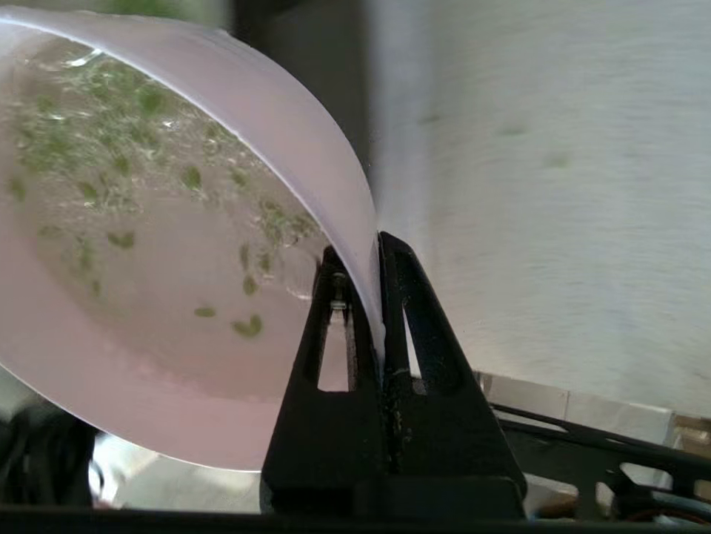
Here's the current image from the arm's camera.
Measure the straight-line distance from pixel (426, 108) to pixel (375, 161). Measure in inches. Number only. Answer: 2.1
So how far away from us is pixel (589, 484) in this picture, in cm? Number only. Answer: 41.9
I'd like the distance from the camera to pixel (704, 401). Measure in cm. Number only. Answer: 35.9
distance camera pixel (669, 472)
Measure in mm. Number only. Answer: 399
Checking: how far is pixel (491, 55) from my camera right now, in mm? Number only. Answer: 296
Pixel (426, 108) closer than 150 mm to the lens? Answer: No.
